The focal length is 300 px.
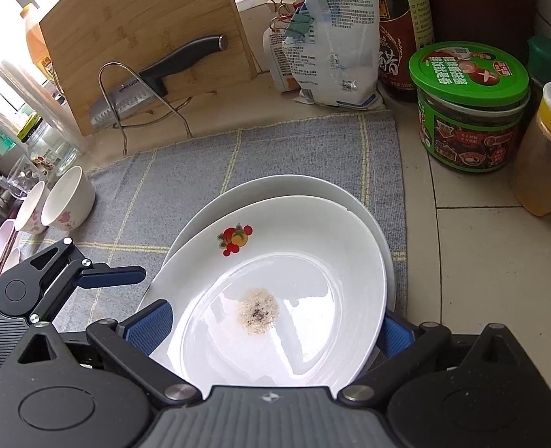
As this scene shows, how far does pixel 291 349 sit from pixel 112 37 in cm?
43.4

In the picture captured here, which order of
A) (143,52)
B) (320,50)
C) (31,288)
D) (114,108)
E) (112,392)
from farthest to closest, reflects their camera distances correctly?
(114,108), (143,52), (320,50), (31,288), (112,392)

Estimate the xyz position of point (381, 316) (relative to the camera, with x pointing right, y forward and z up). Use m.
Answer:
(0.043, 0.114, -0.038)

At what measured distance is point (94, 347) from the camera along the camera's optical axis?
75 mm

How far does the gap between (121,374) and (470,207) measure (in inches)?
9.73

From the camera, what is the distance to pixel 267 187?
20.9cm

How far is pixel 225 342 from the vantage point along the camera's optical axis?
17.1 cm

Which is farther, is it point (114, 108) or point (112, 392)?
point (114, 108)

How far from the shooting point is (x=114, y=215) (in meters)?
0.372

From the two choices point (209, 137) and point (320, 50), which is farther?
point (209, 137)

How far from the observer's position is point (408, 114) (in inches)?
10.78

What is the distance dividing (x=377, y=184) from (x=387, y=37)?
13.9 cm

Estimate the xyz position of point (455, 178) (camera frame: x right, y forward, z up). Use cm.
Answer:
(15.3, 22.1, 4.0)

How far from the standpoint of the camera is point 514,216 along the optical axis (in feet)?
0.606

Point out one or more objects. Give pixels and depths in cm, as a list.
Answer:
- green-lidded jar (470, 106): 16.2 cm
- grey checked mat (183, 183): 34.4 cm
- brown speckled stain (258, 311): 17.6 cm
- knife (147, 78): 33.0 cm

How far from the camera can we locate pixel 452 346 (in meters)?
0.077

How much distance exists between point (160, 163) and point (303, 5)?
272 millimetres

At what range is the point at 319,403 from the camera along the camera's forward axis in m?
0.054
